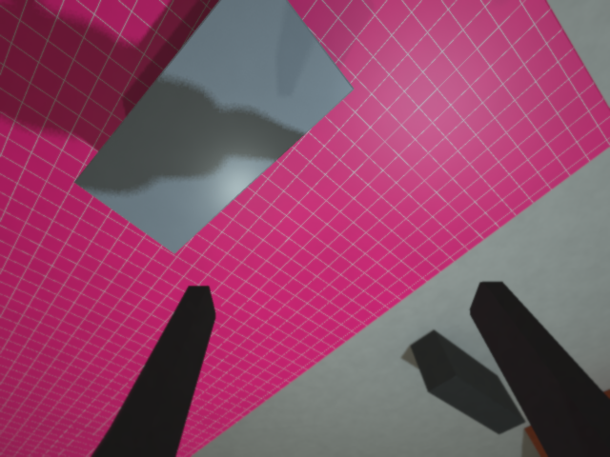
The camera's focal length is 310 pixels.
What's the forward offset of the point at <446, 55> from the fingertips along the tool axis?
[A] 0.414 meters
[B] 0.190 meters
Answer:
[B]
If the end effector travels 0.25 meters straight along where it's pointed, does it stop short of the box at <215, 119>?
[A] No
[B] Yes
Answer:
[A]
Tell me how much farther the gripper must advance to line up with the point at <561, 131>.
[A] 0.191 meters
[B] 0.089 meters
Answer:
[A]
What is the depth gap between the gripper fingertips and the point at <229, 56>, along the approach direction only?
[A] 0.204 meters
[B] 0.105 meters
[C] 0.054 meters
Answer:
[B]
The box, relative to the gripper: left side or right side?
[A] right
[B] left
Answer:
[B]
